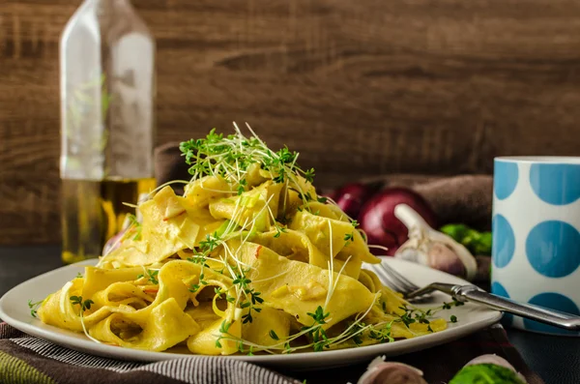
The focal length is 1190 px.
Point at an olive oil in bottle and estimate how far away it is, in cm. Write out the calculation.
Position in the image: (97, 213)
Opposite edges: (62, 252), (152, 178)
Size in the image = sqrt((152 - 62)**2 + (252 - 178)**2) = 117 px
Actual size ~ 7.8 cm
Depth = focal length * actual size / size in the image = 1190 * 7.8 / 117 = 79.3 cm
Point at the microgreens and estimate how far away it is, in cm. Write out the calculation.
Position in the image: (241, 160)
Opposite edges: (180, 149), (314, 171)
Size in the image = sqrt((314 - 180)**2 + (171 - 149)**2) = 136 px
Actual size ~ 6.9 cm
Depth = focal length * actual size / size in the image = 1190 * 6.9 / 136 = 60.4 cm
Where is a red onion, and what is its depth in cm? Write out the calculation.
Position in the image: (387, 220)
Opposite edges: (366, 235), (421, 197)
Size in the image = sqrt((421 - 366)**2 + (235 - 197)**2) = 67 px
Actual size ~ 4.6 cm
Depth = focal length * actual size / size in the image = 1190 * 4.6 / 67 = 81.7 cm
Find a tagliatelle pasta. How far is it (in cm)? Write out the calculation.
Position in the image: (238, 267)
Opposite edges: (43, 302), (441, 319)
Size in the image = sqrt((441 - 43)**2 + (319 - 302)**2) = 398 px
Actual size ~ 19.1 cm
Depth = focal length * actual size / size in the image = 1190 * 19.1 / 398 = 57.1 cm
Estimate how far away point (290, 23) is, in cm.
95.7
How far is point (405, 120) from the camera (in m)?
0.991
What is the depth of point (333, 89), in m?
0.971
